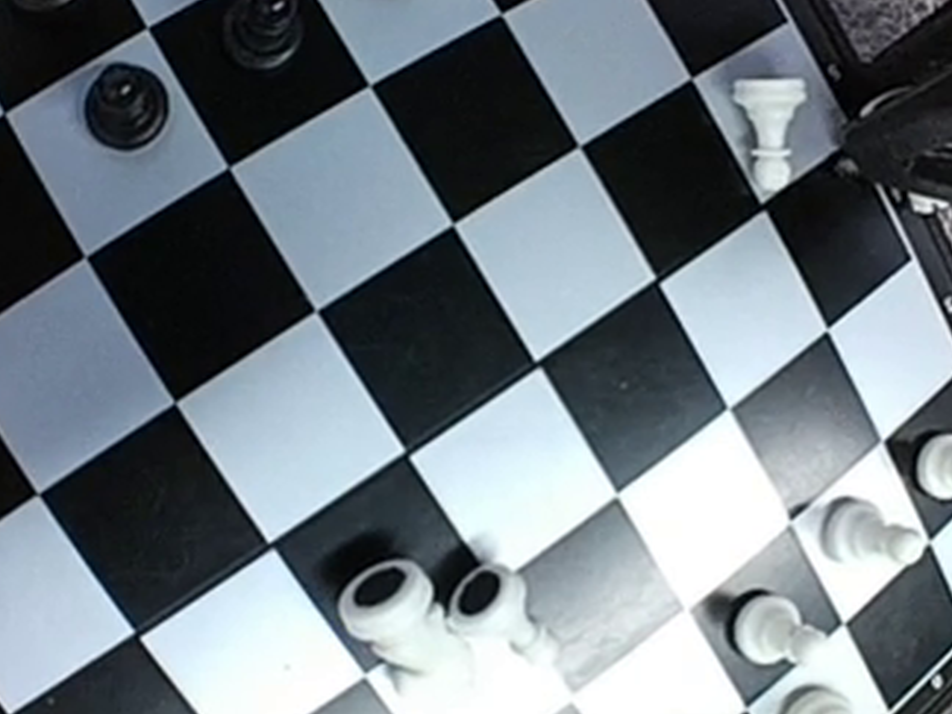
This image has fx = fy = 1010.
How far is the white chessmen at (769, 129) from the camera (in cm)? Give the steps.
Real size ≈ 2.5 cm
Edge pixels: (769, 80), (769, 192)
Apparent size = 192 − 80 = 112 px
Depth = focal length × real size ÷ apparent size = 1010 × 2.5 ÷ 112 = 22.5 cm
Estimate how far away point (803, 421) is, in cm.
22.1
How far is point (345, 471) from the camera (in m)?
0.188
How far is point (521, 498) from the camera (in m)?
0.199
